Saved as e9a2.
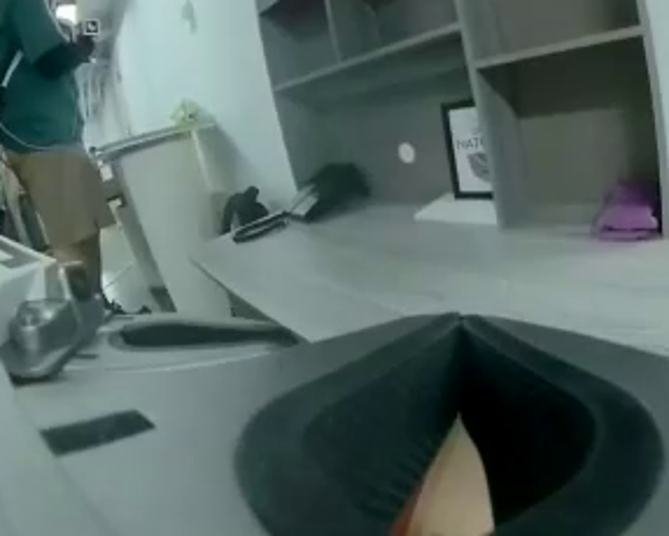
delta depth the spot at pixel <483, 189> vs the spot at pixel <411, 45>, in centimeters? about 15.1 centimeters
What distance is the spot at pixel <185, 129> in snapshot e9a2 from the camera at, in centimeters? about 123.3 centimeters
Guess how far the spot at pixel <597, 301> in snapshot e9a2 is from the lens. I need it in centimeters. about 30.1 centimeters
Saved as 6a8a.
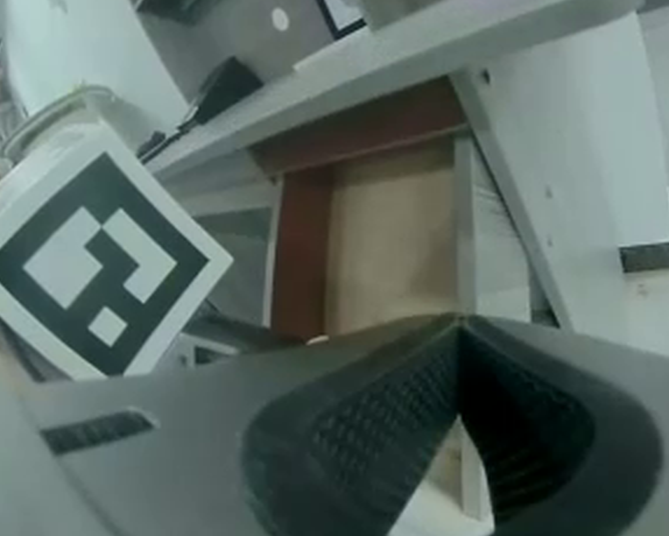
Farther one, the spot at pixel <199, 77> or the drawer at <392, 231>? the spot at pixel <199, 77>
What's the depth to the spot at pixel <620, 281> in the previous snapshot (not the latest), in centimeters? about 30.6 centimeters
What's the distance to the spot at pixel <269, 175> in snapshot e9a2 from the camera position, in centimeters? about 138.5 centimeters
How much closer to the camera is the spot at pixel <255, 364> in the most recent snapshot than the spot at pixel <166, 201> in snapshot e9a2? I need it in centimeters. 120.6 centimeters
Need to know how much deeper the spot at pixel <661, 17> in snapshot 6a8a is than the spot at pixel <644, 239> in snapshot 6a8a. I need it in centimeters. about 57.5 centimeters
